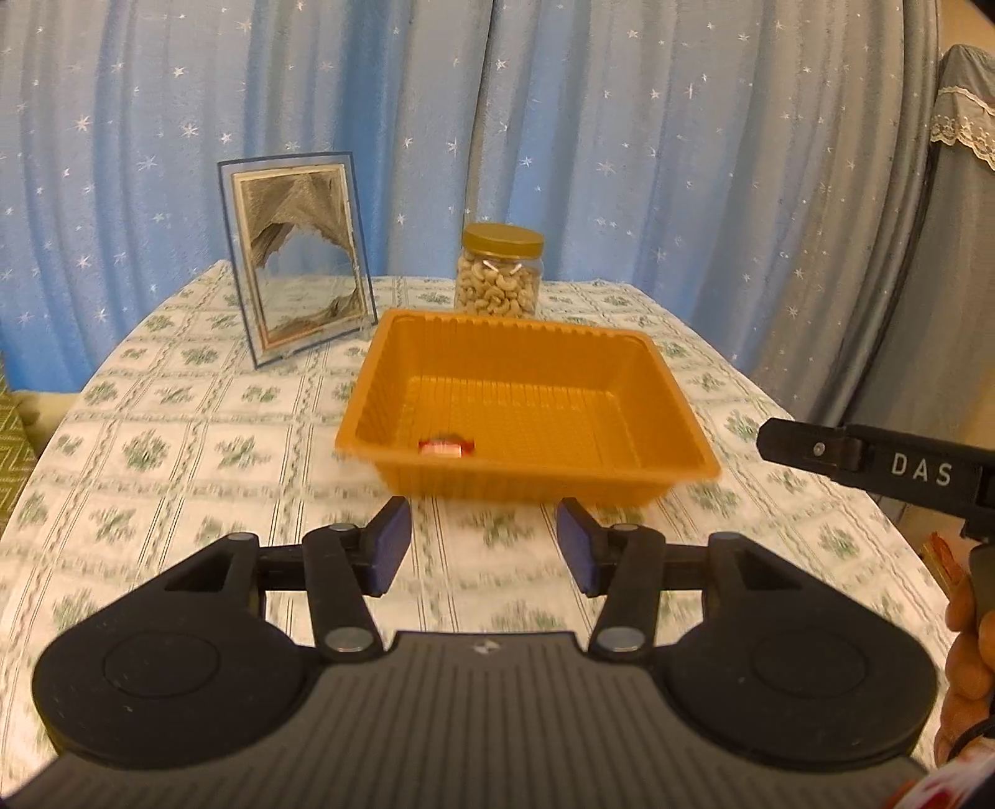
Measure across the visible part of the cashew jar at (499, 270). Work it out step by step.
Physical size ~ 9.6 cm
Opposite edges: (457, 266), (541, 274)
Size in pixels = sqrt((541 - 457)**2 + (274 - 266)**2) = 84 px
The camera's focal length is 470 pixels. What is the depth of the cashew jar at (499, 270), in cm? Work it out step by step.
Distance from the camera = focal length * physical size / size in pixels = 470 * 9.6 / 84 = 53.7 cm
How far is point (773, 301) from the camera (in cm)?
105.8
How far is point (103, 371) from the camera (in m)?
0.41
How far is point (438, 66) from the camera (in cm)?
57.0
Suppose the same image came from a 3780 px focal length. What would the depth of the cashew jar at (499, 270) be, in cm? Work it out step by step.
Distance from the camera = focal length * physical size / size in pixels = 3780 * 9.6 / 84 = 432.0 cm
